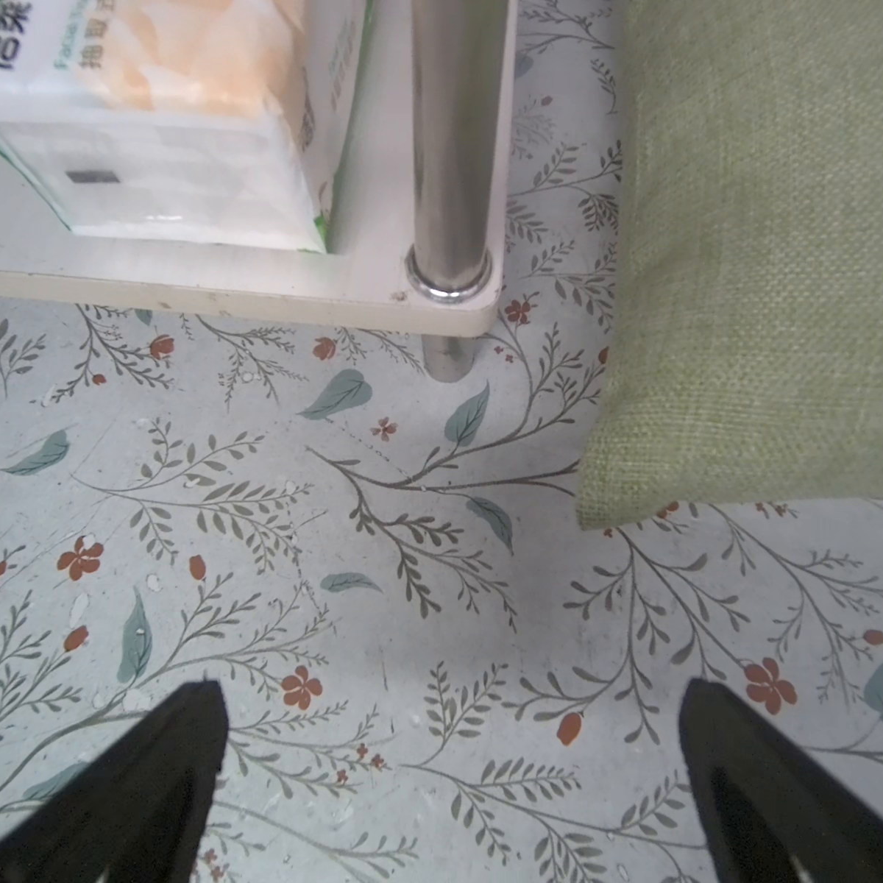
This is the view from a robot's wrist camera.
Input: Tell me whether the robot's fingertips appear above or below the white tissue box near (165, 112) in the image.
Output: Below.
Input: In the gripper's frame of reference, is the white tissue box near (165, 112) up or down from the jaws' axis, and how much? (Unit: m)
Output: Up by 0.100 m.
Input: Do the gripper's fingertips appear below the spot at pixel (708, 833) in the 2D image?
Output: No.
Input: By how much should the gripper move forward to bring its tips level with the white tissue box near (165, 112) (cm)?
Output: Roughly 8.7 cm.
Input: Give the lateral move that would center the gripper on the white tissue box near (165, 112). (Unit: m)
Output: Left by 0.076 m.
